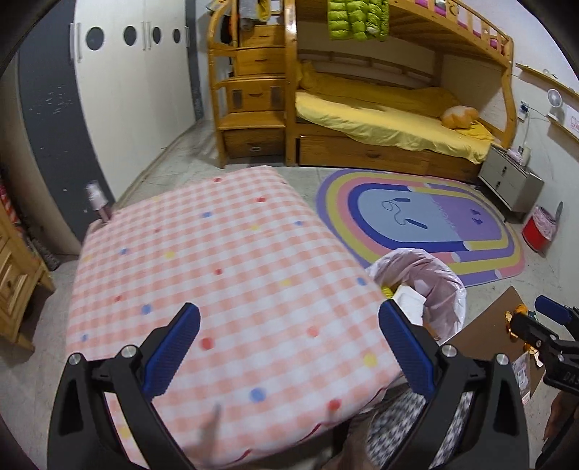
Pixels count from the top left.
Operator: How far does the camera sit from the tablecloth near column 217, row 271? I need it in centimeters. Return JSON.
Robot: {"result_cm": 27.9}
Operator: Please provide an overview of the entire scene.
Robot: The image shows a domestic room with a table covered by a pink and white checked cloth with coloured dots in the foreground. Behind it are a wooden bunk bed with yellow bedding, a colourful rounded rug, and a tall white and dark grey wardrobe. A pale basket holding some items stands beside the table, and black gripper fingers are visible along the lower edge of the view.
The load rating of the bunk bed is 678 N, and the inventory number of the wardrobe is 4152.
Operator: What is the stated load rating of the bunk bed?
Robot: The stated load rating of the bunk bed is 678 N.
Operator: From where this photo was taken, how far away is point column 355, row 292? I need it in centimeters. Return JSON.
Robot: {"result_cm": 25.9}
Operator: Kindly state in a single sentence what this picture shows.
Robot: The picture shows a bedroom containing a checked-cloth table, a bunk bed, a colourful rug and a wardrobe, viewed from above a robotic gripper.
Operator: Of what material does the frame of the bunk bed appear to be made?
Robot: The frame of the bunk bed appears to be made of wood.
